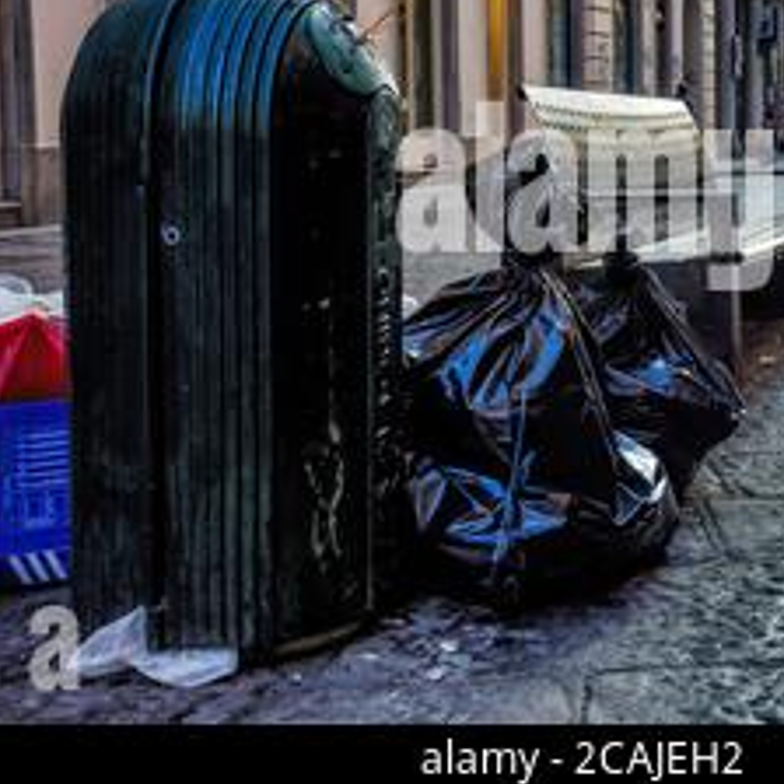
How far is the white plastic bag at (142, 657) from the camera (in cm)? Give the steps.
Edge pixels: (76, 648), (239, 664)
True size ≈ 24.5 cm
Size in pixels = √((239 − 76)² + (664 − 648)²) = 164 px
Focal length ≈ 1420 px
Depth = focal length × true size / size in pixels = 1420 × 24.5 / 164 = 212.1 cm
